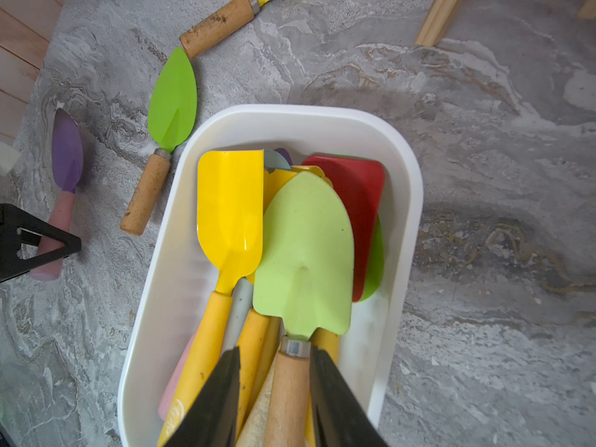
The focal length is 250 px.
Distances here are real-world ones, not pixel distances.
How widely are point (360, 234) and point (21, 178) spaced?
52.1cm

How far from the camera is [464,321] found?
0.176m

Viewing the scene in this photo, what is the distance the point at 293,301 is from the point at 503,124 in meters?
0.183

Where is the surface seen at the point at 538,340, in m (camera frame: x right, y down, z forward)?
(0.143, 0.065, 0.164)

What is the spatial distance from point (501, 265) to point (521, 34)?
5.98 inches

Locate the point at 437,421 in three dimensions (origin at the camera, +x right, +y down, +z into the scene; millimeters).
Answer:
(89, 120, 172)

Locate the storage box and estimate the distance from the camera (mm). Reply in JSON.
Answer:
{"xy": [301, 112], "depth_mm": 157}

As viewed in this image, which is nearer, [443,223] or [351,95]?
[443,223]

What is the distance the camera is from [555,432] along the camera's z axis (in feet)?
0.516

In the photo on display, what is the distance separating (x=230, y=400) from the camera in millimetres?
77

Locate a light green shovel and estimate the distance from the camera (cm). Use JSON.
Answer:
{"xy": [305, 248], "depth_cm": 16.6}

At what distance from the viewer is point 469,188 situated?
0.607 ft

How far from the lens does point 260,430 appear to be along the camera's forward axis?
6.02 inches

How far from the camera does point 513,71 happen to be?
0.187 metres

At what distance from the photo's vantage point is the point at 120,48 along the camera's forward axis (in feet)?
1.071

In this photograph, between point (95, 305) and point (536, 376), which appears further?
point (95, 305)

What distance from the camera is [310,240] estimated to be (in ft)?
0.540

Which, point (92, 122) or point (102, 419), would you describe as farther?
point (92, 122)

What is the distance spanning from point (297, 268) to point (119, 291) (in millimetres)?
229

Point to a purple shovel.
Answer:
(67,151)
